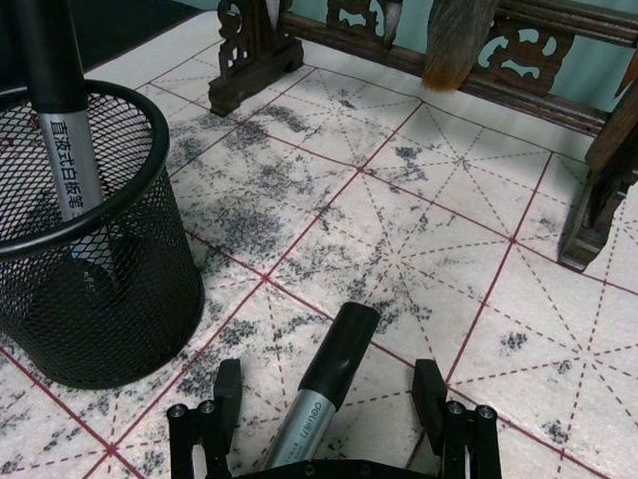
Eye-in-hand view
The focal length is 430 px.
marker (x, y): (338, 352)
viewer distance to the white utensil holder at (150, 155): Not in the image
